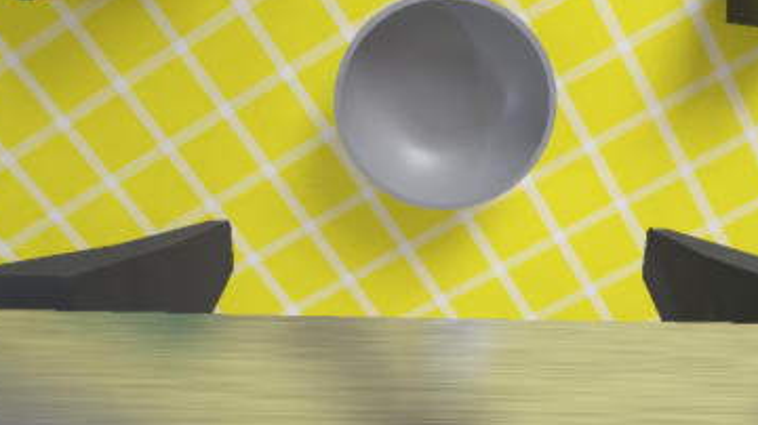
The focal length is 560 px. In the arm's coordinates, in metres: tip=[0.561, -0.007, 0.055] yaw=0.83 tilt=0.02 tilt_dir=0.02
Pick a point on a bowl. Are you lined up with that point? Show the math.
Bowl: pixel (445, 99)
Where the gripper would land: (437, 120)
Offset right in the image ≈ 0.003 m
Offset up in the image ≈ 0.010 m
Image right, in the arm's axes = (cos(yaw), sin(yaw)) = (cos(0.83), sin(0.83)) = (0.675, 0.738)
Image up, in the arm's axes = (-sin(yaw), cos(yaw)) = (-0.738, 0.675)
Move = offset right × image right + offset up × image up = 0.003 × (0.675, 0.738) + 0.010 × (-0.738, 0.675) = (-0.005, 0.009) m
New position = tip + move = (0.561, -0.007) + (-0.005, 0.009) = (0.556, 0.002) m
Length of the move = √((-0.005)² + 0.009²) = 0.010 m
Lined up (within 0.02 m)? 0.010 < 0.02, so yes
